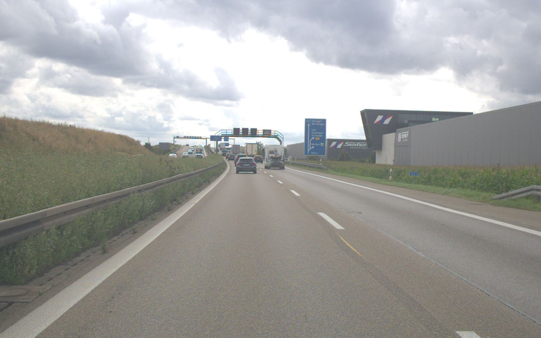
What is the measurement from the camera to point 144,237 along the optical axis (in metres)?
18.1

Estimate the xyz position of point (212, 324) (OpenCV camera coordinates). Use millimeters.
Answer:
(-516, 1386, 8888)

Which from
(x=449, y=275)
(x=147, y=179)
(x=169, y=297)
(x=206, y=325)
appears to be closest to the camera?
(x=206, y=325)

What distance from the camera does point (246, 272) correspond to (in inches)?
510

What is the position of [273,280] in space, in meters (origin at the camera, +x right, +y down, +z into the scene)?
(0.03, 1.35, 12.10)

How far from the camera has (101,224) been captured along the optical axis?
16.2 metres

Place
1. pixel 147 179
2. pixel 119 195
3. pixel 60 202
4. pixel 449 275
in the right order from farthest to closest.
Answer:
pixel 147 179
pixel 119 195
pixel 60 202
pixel 449 275

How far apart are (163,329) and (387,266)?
18.7 ft

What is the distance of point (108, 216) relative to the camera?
16608 mm

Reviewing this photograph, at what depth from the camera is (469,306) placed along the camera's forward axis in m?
10.2

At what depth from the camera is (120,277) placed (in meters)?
12.3

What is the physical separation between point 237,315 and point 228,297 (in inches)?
47.3

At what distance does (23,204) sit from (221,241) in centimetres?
591

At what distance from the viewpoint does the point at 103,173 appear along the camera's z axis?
18129mm

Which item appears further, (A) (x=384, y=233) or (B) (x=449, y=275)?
(A) (x=384, y=233)

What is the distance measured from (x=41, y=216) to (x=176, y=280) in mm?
1860

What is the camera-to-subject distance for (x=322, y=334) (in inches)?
338

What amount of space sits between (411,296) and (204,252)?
5288 mm

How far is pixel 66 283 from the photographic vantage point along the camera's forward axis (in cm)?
1192

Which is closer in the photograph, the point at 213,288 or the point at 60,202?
the point at 213,288

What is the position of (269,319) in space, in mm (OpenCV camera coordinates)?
(-6, 1398, 9289)

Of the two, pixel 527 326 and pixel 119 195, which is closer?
pixel 527 326

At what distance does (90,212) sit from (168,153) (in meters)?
17.8
